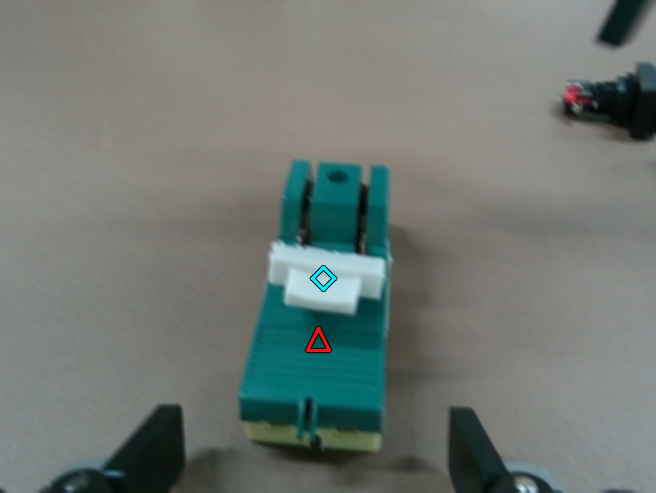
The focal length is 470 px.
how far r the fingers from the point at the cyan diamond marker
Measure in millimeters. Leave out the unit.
57
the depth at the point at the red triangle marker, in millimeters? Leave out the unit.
152
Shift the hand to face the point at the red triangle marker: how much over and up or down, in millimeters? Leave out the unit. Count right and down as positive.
(2, -37)
